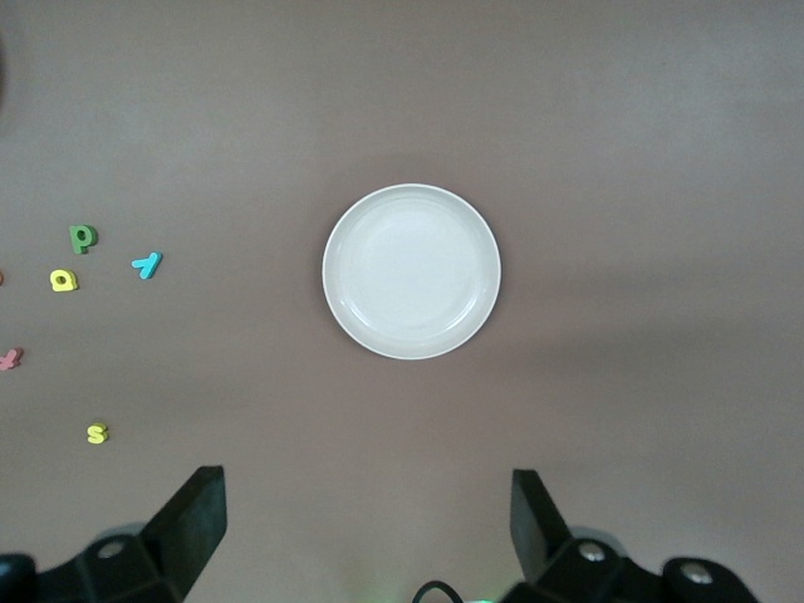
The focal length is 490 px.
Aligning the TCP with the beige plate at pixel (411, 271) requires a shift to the right.
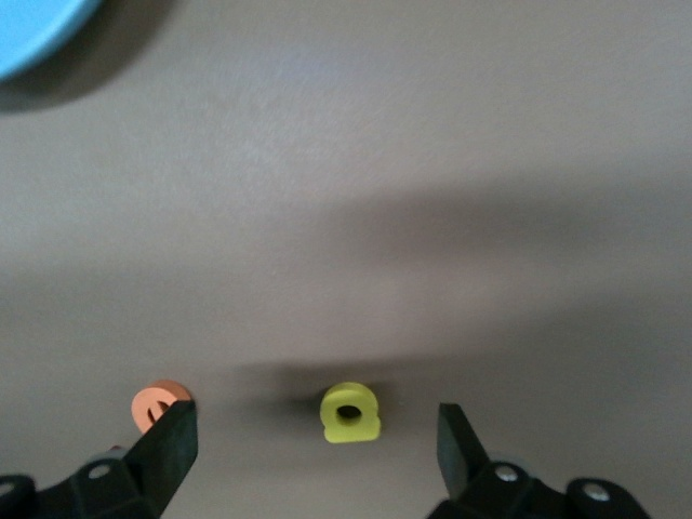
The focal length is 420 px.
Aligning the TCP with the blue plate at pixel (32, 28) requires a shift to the left.
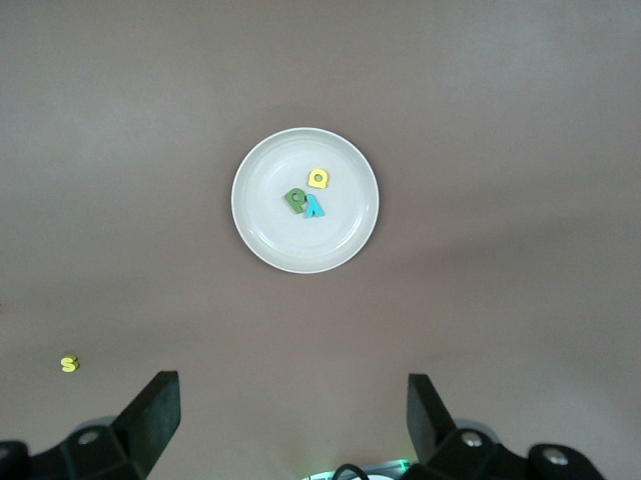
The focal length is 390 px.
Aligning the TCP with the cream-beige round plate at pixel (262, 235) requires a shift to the left.
